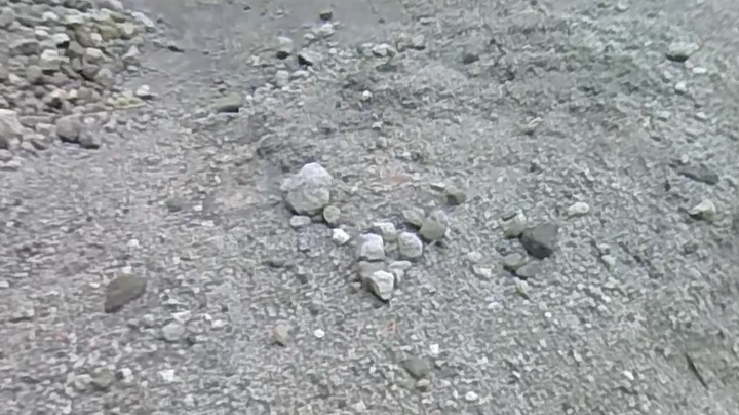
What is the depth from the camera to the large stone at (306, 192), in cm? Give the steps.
Edges: (288, 204), (332, 175)
Actual span across the line of sight ~ 14.2 cm
Span in the image = sqrt((332 - 288)**2 + (204 - 175)**2) = 53 px
Focal length ~ 630 px
Depth = focal length * actual span / span in the image = 630 * 14.2 / 53 = 168.8 cm
